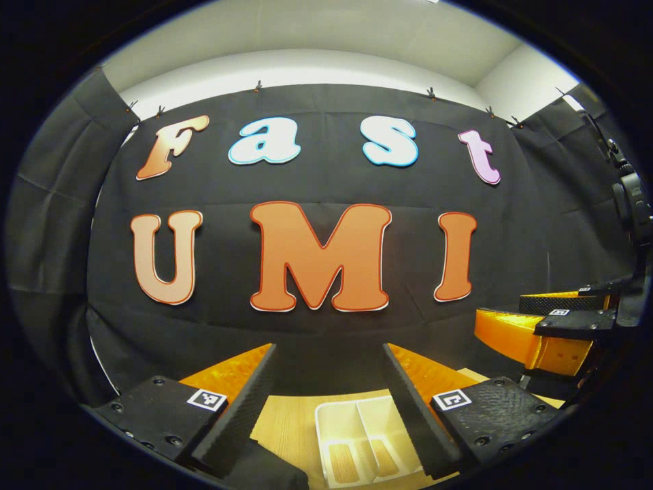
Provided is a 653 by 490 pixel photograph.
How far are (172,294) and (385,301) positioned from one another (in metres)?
0.661

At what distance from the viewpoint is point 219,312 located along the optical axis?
0.551 m

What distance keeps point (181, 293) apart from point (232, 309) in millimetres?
182

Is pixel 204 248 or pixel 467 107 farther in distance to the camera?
pixel 467 107

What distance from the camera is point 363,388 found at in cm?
60.5

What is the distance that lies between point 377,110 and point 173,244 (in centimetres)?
87.4

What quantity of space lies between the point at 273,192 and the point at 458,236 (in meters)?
0.602

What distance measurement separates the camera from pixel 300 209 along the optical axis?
578mm

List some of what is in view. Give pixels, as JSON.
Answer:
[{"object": "white bookshelf", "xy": [362, 446]}, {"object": "black schoolbag", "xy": [265, 471]}]

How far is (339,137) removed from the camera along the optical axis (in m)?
0.620

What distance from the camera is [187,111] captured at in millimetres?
596

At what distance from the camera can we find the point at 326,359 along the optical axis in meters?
0.583

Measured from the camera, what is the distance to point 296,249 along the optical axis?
1.881 feet

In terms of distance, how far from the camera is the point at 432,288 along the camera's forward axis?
63.2cm

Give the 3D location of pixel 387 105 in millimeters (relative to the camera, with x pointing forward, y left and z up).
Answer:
(652, -233, 608)

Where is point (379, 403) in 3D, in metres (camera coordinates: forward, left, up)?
(0.354, -0.121, -0.403)
